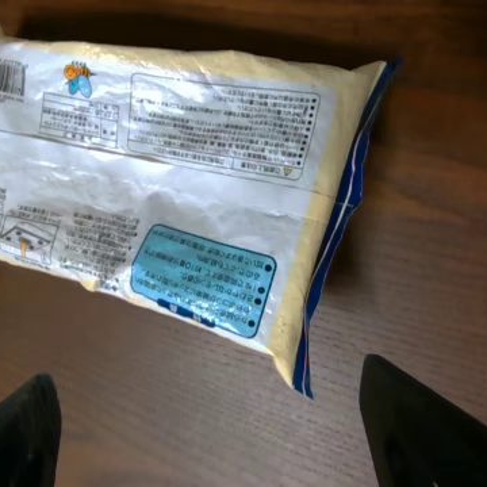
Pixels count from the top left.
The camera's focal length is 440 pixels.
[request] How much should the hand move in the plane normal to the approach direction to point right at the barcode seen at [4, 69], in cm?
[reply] left 8.9, then up 6.0
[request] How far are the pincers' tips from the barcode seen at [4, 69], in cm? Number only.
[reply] 17.7
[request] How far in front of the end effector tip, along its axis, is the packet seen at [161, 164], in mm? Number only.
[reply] 113
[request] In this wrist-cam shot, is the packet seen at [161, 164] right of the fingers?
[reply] No
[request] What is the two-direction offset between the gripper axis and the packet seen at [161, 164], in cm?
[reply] left 1.6, then up 2.3
